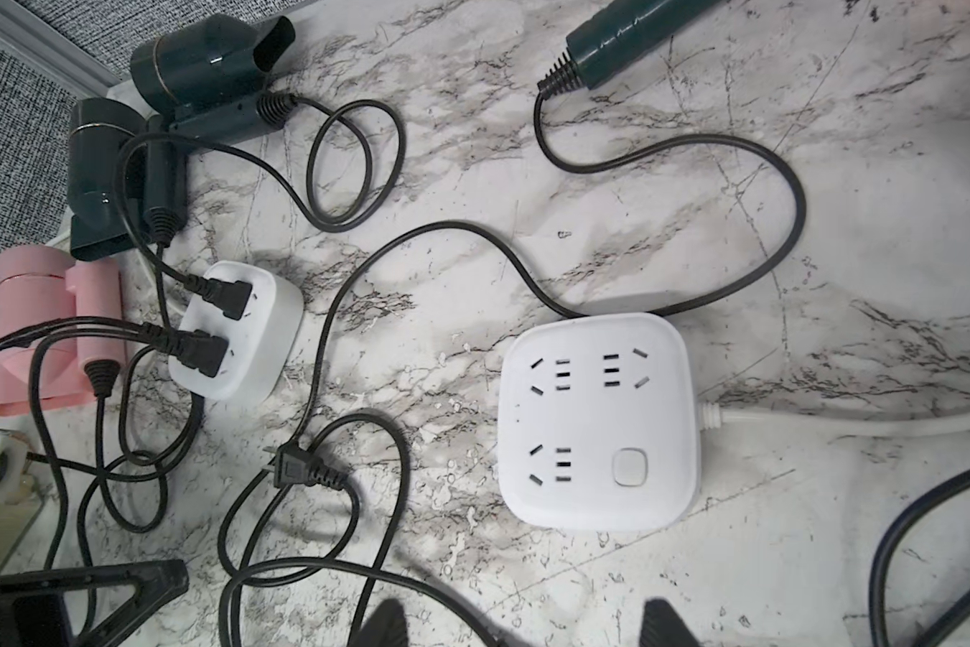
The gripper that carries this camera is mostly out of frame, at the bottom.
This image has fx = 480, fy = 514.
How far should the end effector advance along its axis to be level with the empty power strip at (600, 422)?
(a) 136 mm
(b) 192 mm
a
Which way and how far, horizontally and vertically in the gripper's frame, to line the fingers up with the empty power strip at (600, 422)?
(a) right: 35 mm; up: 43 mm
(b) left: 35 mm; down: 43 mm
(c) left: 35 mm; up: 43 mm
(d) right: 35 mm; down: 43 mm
d
